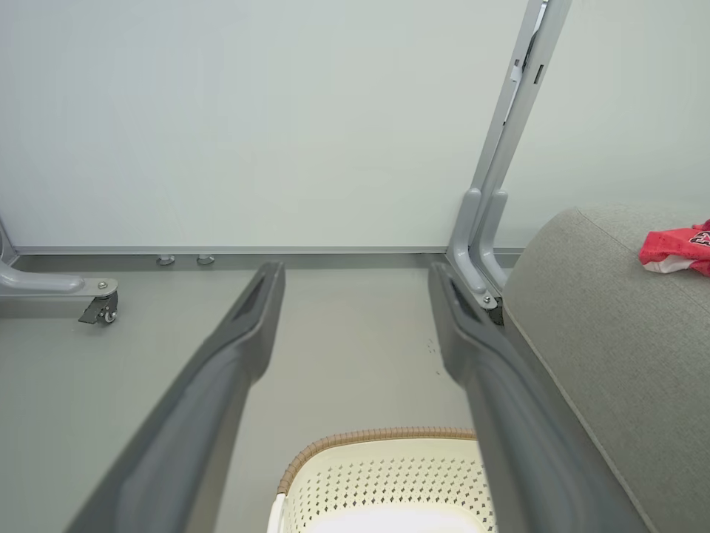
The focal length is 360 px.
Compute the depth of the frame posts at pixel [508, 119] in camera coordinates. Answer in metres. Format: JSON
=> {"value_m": 0.734}
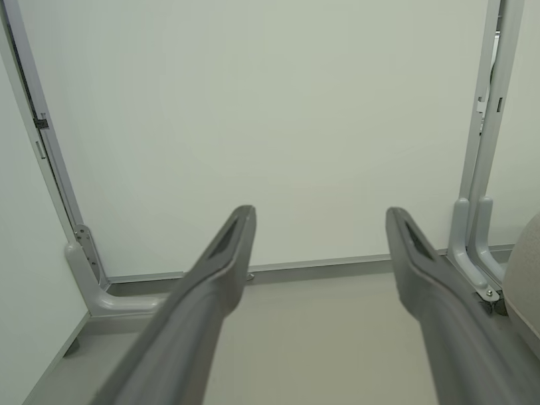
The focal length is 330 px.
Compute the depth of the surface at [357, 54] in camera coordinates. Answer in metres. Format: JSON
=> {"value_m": 0.678}
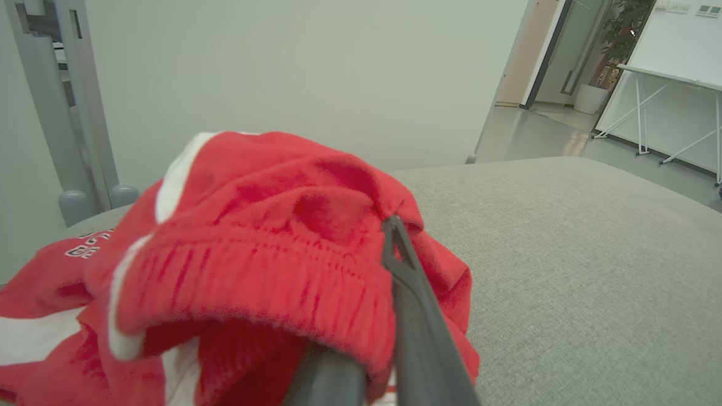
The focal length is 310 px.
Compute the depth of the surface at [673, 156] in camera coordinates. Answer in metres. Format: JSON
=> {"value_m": 2.553}
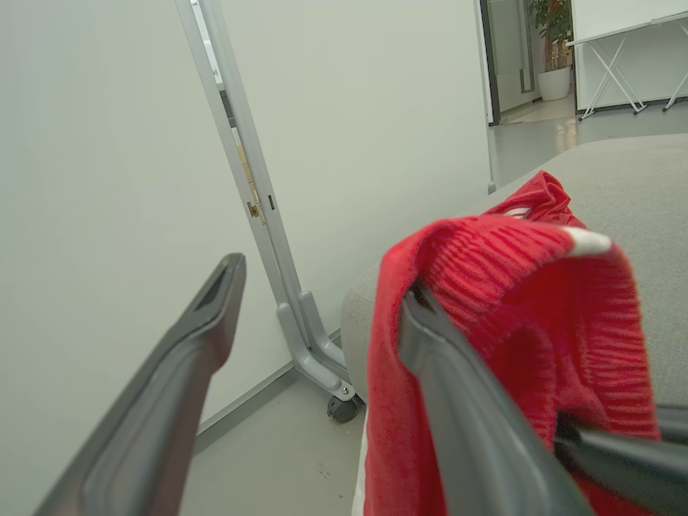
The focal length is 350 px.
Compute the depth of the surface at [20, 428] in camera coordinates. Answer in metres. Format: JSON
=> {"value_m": 0.535}
